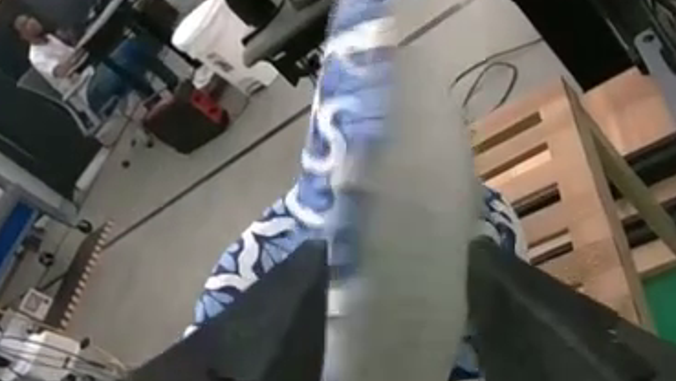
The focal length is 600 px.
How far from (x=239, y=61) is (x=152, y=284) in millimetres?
1354

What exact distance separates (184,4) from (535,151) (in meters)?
4.045

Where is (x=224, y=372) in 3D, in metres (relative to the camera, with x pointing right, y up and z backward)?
(-0.012, -0.019, -0.062)

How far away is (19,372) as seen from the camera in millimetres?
3071

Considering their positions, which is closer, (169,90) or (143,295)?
(143,295)

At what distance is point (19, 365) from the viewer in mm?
3087

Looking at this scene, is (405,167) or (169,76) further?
(169,76)

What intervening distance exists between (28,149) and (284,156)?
2.718 metres

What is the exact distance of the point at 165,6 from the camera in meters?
3.905

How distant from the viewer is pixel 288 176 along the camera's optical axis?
276.7 cm

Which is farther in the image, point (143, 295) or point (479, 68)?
point (143, 295)

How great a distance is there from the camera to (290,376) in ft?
0.240

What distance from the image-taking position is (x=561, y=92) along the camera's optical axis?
11.36 inches

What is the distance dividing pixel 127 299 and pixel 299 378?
345.3 centimetres

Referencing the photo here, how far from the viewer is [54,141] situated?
4.715m

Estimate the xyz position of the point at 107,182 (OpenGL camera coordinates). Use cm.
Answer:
(-196.6, 7.4, -506.6)

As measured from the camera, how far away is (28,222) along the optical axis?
4264 millimetres

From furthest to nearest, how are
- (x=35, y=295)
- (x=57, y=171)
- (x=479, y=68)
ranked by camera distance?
(x=57, y=171) → (x=35, y=295) → (x=479, y=68)

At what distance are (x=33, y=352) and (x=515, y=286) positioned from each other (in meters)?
3.554

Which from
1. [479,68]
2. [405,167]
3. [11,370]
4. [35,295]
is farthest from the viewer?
[35,295]

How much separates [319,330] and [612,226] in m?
0.178

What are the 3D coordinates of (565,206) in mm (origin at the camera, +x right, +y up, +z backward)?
(95, -6, -249)

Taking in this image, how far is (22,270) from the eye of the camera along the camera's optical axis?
4221 mm
